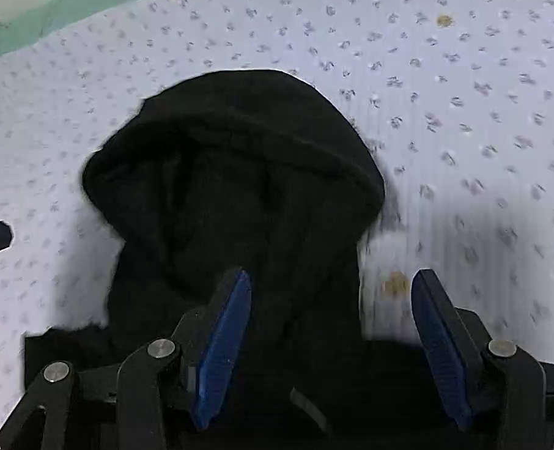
Let me know how far beyond the surface at column 383, row 424 the surface at column 145, row 203 sits along the viewing direction. I need it in inches.
3.5 inches
Depth reading at the surface at column 106, row 154? I need it in inches.
12.7 inches
Find the distance between the surface at column 155, row 30 and the camera. I need it in inches.
21.4 inches
Any idea how far the surface at column 219, row 180 is from the surface at column 155, row 30? I need it in inches.
14.8 inches
What depth does the camera see the surface at column 219, row 180 at? I need it in inches.
13.4 inches
Give the depth of the surface at column 174, row 233 relative to the camera. I need it in inches.
13.1 inches
